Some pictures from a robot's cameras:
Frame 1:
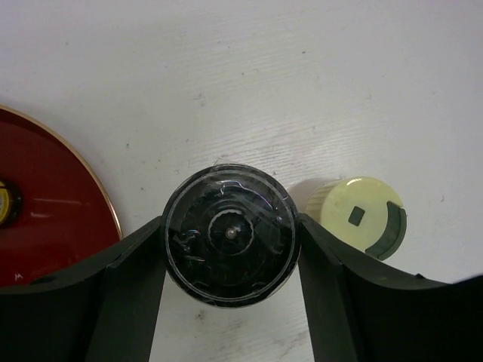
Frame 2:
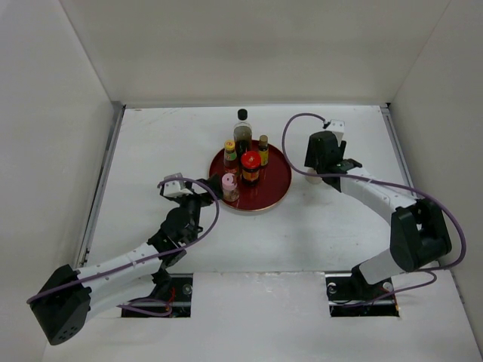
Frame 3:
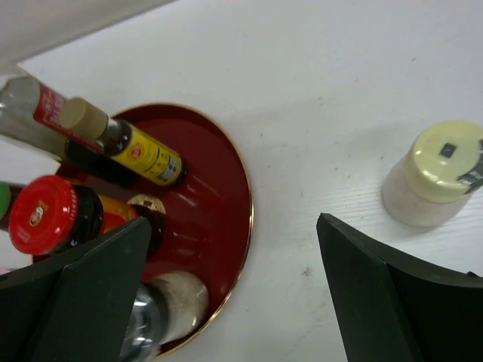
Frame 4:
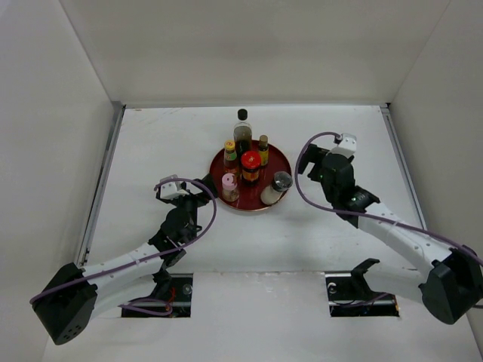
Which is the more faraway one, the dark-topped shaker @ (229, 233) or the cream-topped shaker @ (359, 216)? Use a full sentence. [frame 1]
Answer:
Of the dark-topped shaker @ (229, 233) and the cream-topped shaker @ (359, 216), the one with the larger depth is the cream-topped shaker.
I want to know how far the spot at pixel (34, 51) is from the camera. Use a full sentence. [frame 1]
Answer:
The spot at pixel (34, 51) sits 10.5 inches from the camera.
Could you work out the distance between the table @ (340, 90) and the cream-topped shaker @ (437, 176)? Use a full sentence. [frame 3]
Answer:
A straight line from the table @ (340, 90) to the cream-topped shaker @ (437, 176) would be 7.2 inches long.
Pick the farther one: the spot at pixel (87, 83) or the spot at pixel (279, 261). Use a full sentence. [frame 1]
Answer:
Comparing how far the spot at pixel (87, 83) and the spot at pixel (279, 261) are from the camera, the farther is the spot at pixel (87, 83).
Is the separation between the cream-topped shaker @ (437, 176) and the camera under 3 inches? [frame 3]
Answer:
no
